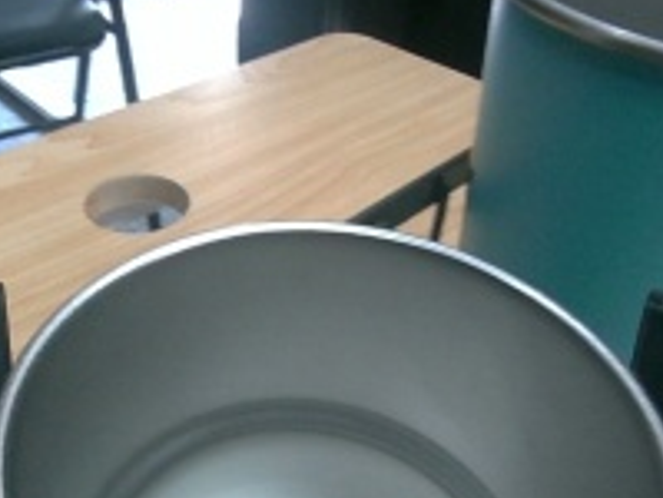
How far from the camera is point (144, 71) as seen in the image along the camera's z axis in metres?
1.858

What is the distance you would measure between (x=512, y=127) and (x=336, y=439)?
0.064 m

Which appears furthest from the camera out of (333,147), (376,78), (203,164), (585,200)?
(376,78)

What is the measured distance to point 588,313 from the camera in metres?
0.132

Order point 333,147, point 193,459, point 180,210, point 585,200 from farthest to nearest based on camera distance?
point 333,147, point 180,210, point 585,200, point 193,459

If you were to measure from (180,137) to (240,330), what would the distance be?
0.311m

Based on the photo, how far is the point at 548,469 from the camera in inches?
3.62

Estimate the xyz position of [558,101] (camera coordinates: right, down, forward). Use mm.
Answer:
(36, -23, 121)

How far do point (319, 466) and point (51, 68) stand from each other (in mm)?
1867

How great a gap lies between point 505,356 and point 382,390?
0.73 inches

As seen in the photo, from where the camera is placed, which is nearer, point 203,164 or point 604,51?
point 604,51

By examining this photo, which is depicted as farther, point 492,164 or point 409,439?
point 492,164

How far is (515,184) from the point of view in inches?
5.35

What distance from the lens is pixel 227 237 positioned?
94 mm

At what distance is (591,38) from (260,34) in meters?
1.394

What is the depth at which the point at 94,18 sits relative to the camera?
0.993 metres

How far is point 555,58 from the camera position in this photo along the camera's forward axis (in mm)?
119

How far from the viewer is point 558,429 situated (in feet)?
0.297

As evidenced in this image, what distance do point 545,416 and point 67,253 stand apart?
0.837 feet

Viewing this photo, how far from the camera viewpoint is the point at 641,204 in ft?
0.393

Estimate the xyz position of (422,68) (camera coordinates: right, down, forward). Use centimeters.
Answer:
(5.9, -11.9, 49.7)

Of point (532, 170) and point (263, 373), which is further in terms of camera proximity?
point (532, 170)

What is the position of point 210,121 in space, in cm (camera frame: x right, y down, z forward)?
(-7.0, -7.2, 41.1)
